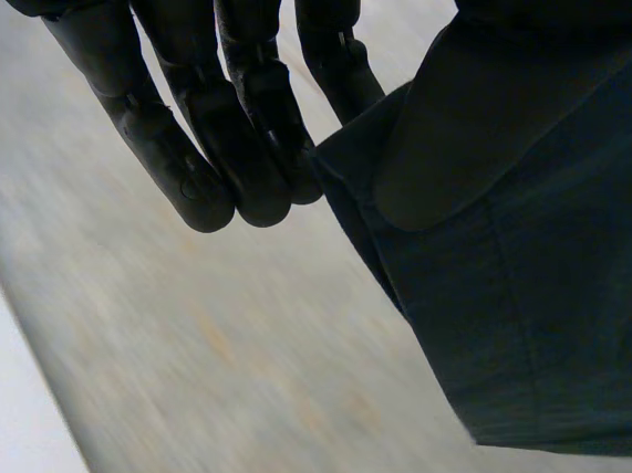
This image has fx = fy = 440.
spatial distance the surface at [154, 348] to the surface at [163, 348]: 1.4 cm
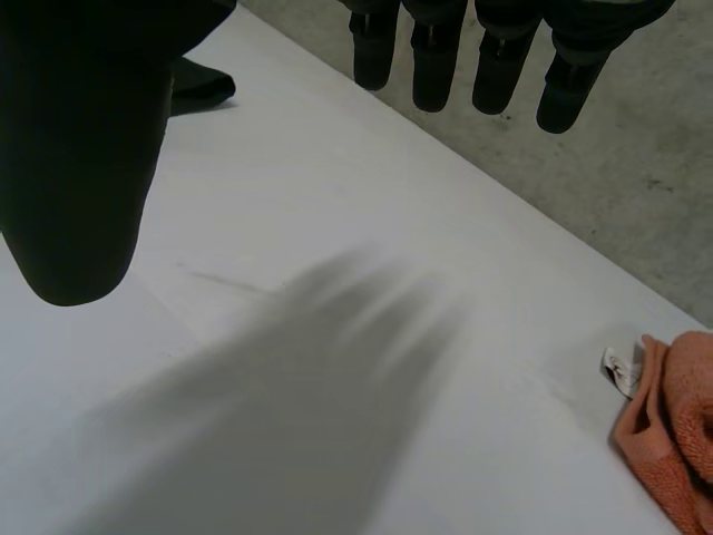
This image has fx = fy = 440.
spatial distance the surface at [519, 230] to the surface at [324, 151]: 23.8 cm
